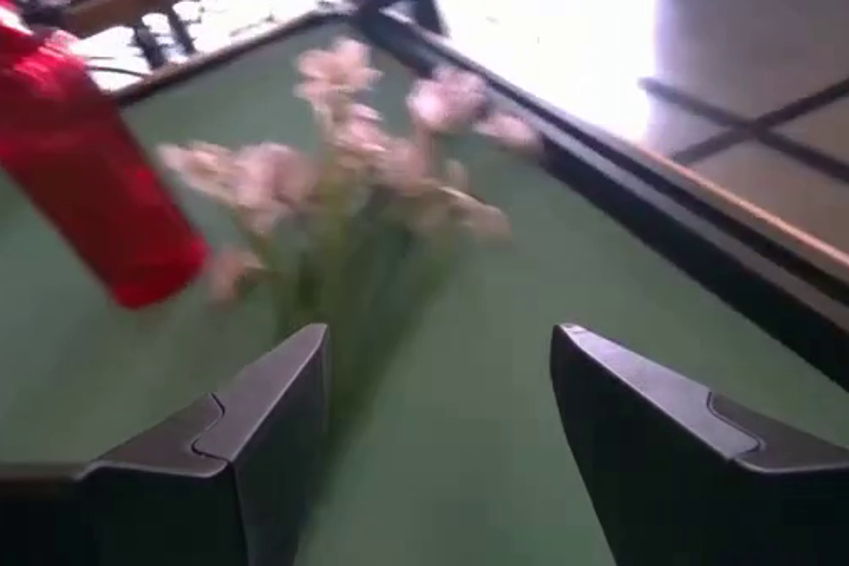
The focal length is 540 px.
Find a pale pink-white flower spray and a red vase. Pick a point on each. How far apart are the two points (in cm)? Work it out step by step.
Pale pink-white flower spray: at (370, 148), depth ~ 22.8 cm
Red vase: at (81, 148), depth ~ 21.2 cm
Difference in the image plane ~ 11.4 cm
Depth difference = 22.8 - 21.2 = 1.6 cm
Total distance = sqrt(difference in the image plane**2 + depth difference**2) = sqrt(11.4**2 + 1.6**2) = 11.5 cm
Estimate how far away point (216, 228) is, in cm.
28.6
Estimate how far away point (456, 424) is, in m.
0.163
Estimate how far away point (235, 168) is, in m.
0.228
